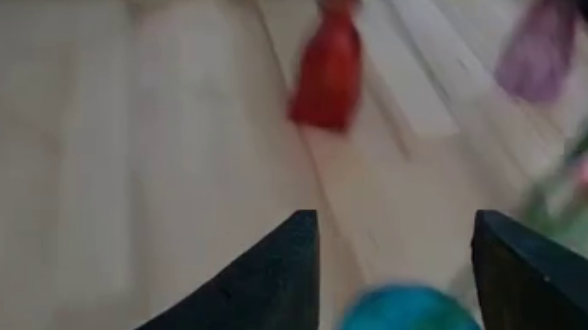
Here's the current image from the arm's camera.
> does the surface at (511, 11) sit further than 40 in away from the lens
No
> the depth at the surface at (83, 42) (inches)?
21.3 in
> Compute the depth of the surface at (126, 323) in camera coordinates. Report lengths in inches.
13.1 in
